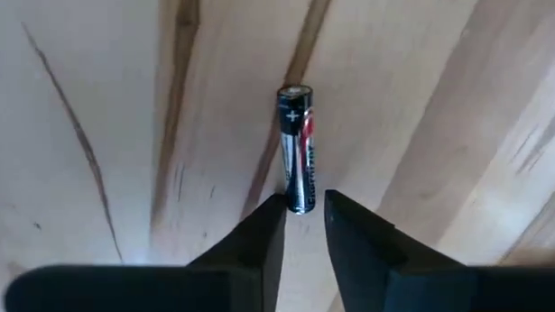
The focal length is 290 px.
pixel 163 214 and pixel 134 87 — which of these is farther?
pixel 163 214

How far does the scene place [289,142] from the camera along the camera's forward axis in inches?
3.43

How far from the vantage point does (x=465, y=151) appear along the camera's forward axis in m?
0.107

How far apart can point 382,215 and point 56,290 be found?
0.331ft

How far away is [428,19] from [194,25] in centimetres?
6.3

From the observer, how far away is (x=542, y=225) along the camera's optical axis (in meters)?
0.141

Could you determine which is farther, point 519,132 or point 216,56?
point 519,132

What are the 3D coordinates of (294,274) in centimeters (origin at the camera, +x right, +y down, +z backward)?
(0.7, 4.9, -12.2)

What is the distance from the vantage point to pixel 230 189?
0.310 ft

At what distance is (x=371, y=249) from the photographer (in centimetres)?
6.6

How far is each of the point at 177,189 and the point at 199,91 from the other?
33mm

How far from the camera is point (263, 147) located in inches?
3.48

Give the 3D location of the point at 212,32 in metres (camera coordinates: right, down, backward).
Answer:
(-0.016, -0.031, -0.073)

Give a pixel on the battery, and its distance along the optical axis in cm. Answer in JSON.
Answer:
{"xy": [295, 148], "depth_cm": 8.8}

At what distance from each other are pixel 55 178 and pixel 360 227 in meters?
0.085

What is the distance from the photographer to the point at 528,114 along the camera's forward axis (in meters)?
0.104

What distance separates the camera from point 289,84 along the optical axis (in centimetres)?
8.0

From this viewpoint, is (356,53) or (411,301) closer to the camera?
(411,301)
